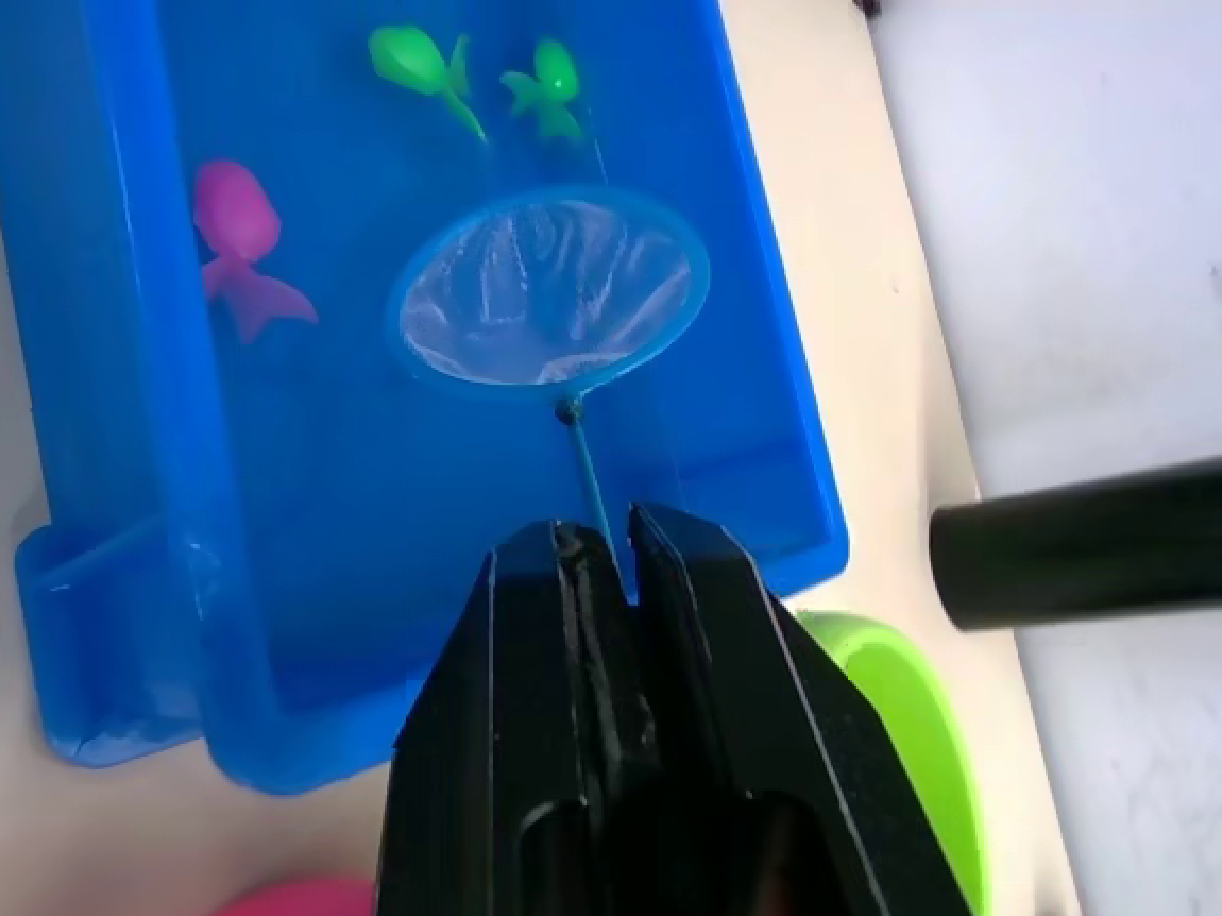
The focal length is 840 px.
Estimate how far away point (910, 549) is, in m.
0.456
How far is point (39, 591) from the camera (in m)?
0.146
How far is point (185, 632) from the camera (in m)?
0.105
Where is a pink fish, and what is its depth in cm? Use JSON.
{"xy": [236, 222], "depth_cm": 18.4}
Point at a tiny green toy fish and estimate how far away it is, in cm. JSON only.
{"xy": [553, 86], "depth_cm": 25.5}
